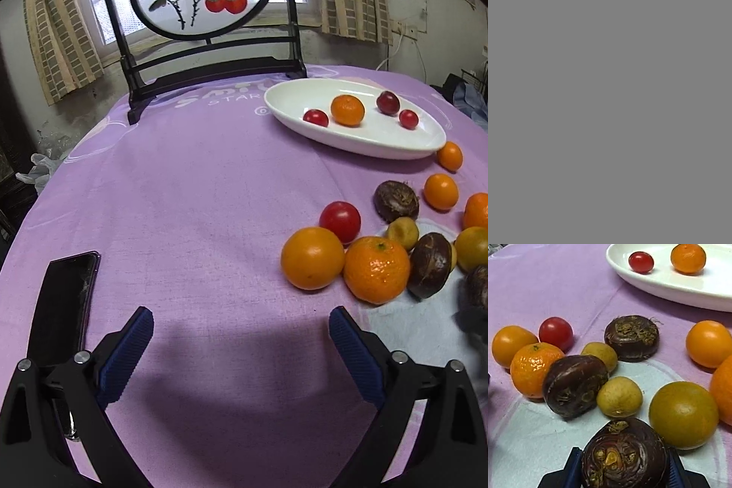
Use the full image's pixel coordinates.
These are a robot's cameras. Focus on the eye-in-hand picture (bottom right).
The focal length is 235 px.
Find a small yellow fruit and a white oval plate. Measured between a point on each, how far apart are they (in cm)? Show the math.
Small yellow fruit: pixel (620, 397), depth ≈ 13.6 cm
White oval plate: pixel (719, 294), depth ≈ 16.8 cm
Difference in the image plane ≈ 11.5 cm
Depth difference = 16.8 − 13.6 = 3.2 cm
Straight-line distance = √(difference in the image plane² + depth difference²) = √(11.5² + 3.2²) = 11.9 cm
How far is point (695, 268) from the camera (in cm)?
24.1
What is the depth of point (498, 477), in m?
0.13
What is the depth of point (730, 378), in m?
0.12
